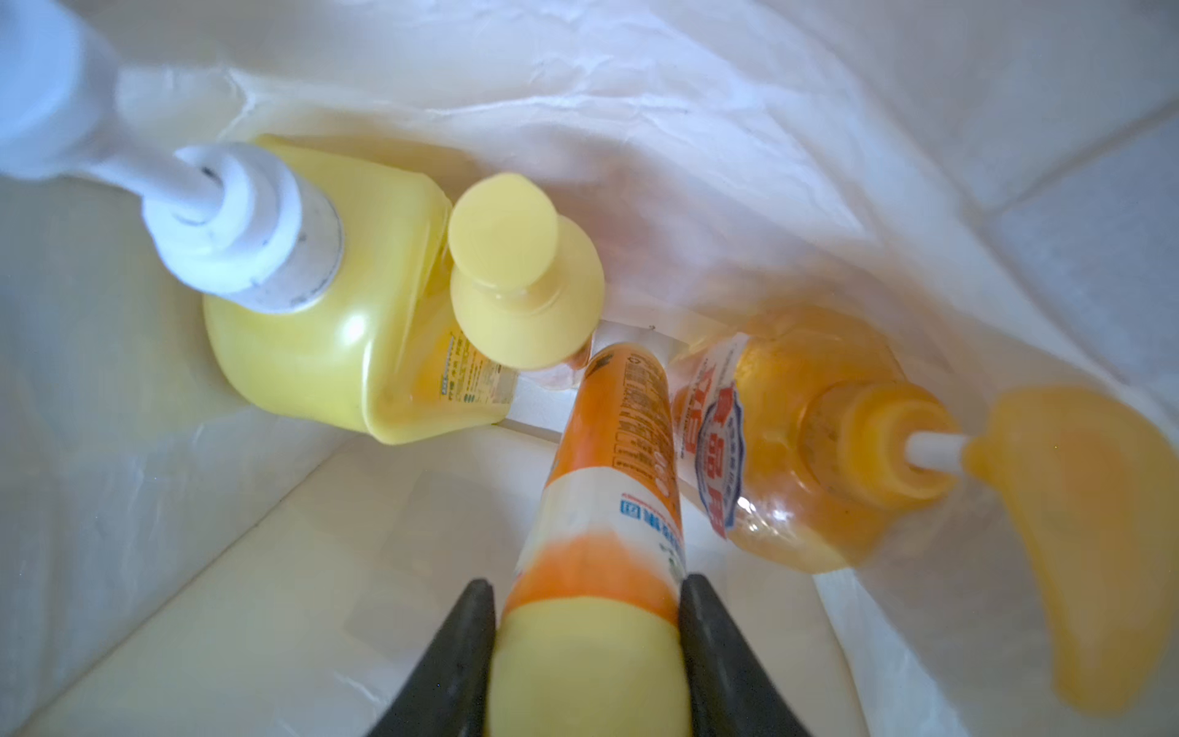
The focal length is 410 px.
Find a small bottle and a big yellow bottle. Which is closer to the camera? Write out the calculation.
Small bottle: pixel (530, 280), depth ≈ 9.7 cm
Big yellow bottle: pixel (366, 362), depth ≈ 12.3 cm
Comparison: 9.7 < 12.3
Answer: small bottle
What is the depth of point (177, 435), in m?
0.13
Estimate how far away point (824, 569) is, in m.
0.15
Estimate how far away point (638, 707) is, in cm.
7.1
